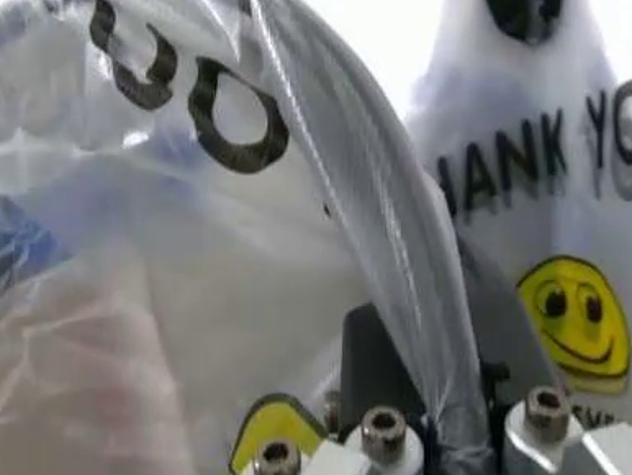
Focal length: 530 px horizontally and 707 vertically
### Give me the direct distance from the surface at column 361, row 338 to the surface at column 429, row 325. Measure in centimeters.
Best guess: 1.8 centimeters.

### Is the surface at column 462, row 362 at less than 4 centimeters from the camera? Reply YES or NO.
NO

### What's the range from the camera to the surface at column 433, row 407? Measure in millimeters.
That's 99 millimeters.

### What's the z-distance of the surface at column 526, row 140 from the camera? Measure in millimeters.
335 millimeters or so.

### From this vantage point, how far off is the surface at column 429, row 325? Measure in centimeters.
About 10.1 centimeters.

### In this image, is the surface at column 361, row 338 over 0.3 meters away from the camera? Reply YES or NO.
NO

